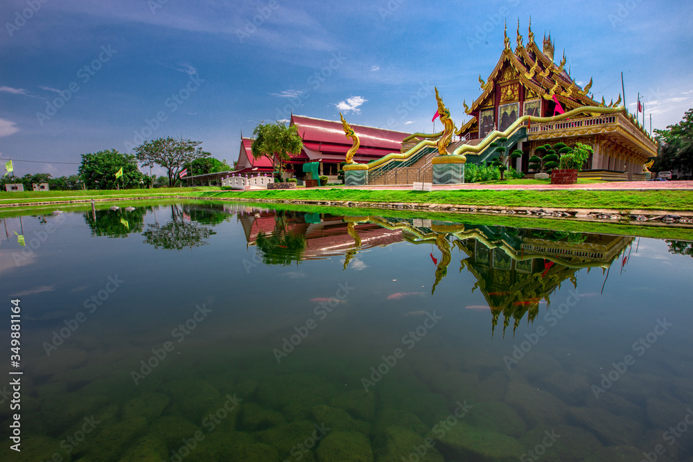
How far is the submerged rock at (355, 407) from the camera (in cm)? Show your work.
Edges: (330, 401), (374, 411)
Physical span ≈ 29.3 cm
Apparent span = √((374 - 330)² + (411 - 401)²) = 45 px
Focal length ≈ 330 px
Depth = focal length × physical span / apparent span = 330 × 29.3 / 45 = 214.9 cm
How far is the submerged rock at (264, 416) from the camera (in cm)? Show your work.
Edges: (240, 411), (285, 421)
Physical span ≈ 27.8 cm
Apparent span = √((285 - 240)² + (421 - 411)²) = 46 px
Depth = focal length × physical span / apparent span = 330 × 27.8 / 46 = 199.4 cm
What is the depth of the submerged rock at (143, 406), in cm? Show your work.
Edges: (124, 405), (168, 404)
Physical span ≈ 28.2 cm
Apparent span = √((168 - 124)² + (405 - 404)²) = 44 px
Depth = focal length × physical span / apparent span = 330 × 28.2 / 44 = 211.5 cm
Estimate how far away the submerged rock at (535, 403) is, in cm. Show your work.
Edges: (505, 396), (563, 416)
Physical span ≈ 38.5 cm
Apparent span = √((563 - 505)² + (416 - 396)²) = 61 px
Depth = focal length × physical span / apparent span = 330 × 38.5 / 61 = 208.3 cm
